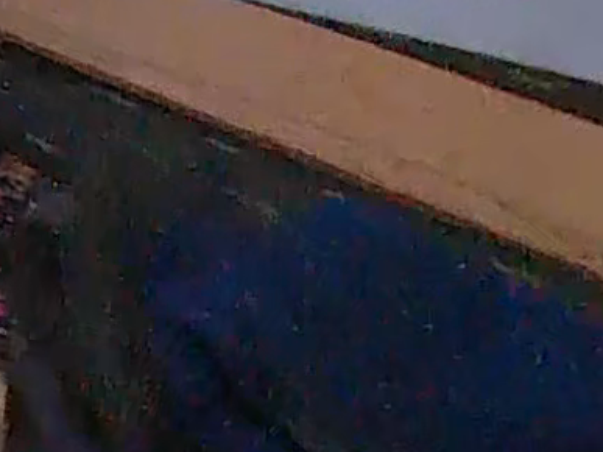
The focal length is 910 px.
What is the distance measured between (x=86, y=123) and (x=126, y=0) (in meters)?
0.26

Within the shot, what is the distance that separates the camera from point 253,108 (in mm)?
1249

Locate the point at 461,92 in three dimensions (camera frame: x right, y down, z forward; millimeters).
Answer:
(162, -143, 1036)

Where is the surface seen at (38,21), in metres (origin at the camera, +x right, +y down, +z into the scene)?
(-0.350, -0.275, 1.175)

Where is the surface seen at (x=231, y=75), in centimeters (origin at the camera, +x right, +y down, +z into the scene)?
(-9.4, -19.5, 119.2)

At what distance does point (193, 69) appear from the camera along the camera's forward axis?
3.964 feet

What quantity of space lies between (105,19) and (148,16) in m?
0.07

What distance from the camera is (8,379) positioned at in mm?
814

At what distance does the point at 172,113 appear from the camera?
126.2cm

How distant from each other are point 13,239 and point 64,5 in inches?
15.29

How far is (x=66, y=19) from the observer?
1166 mm

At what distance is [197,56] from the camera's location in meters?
1.19

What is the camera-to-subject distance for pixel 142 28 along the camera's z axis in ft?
3.81

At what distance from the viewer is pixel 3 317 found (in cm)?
82.3

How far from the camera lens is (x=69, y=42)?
1212 mm
